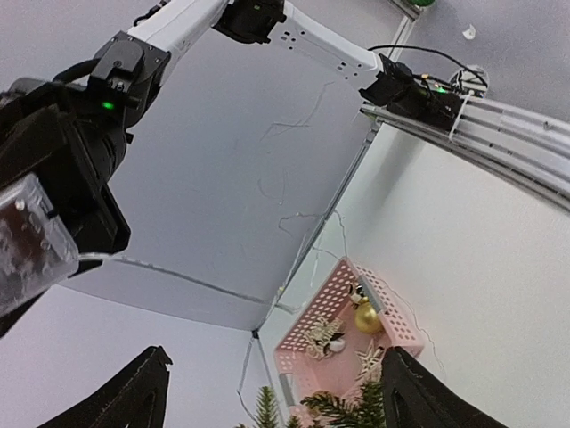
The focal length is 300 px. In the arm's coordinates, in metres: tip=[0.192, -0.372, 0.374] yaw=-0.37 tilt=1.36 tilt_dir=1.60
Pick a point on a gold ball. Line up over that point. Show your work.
Gold ball: at (367, 320)
Going straight down, the gripper lands at: (548, 350)
Gap right in the picture ≈ -0.258 m
Gap up in the picture ≈ 0.137 m
Picture right, in the arm's axes = (cos(yaw), sin(yaw)) = (cos(-0.37), sin(-0.37)) = (0.932, -0.362)
Picture up, in the arm's axes = (-sin(yaw), cos(yaw)) = (0.362, 0.932)
Move = gap right × picture right + gap up × picture up = -0.258 × (0.932, -0.362) + 0.137 × (0.362, 0.932) = (-0.191, 0.221) m
Target = tip + move = (0.192, -0.372) + (-0.191, 0.221) = (0.001, -0.151) m
Distance to move = √((-0.191)² + 0.221²) = 0.292 m
Lined up before the move (within 0.02 m)? 0.292 ≥ 0.02, so no
